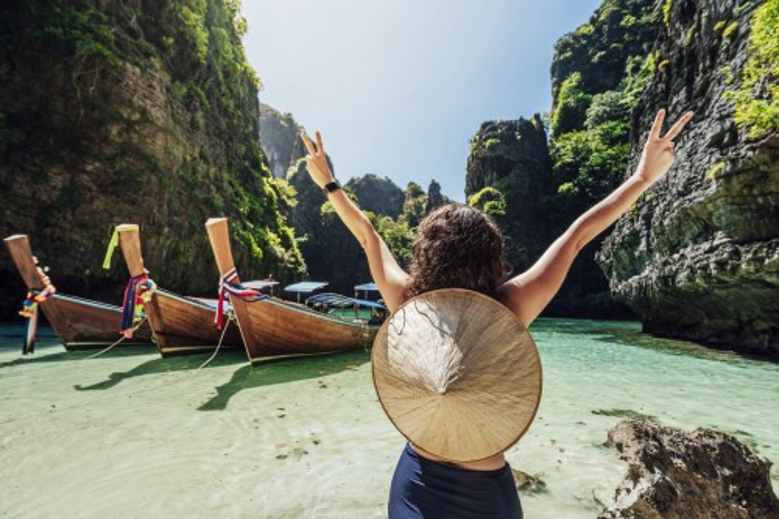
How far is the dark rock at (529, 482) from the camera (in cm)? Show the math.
Edge pixels: (514, 478), (546, 489)
Actual span ≈ 27.3 cm
Span in pixels = √((546 - 514)² + (489 - 478)²) = 34 px
Focal length ≈ 370 px
Depth = focal length × actual span / span in pixels = 370 × 27.3 / 34 = 297.1 cm
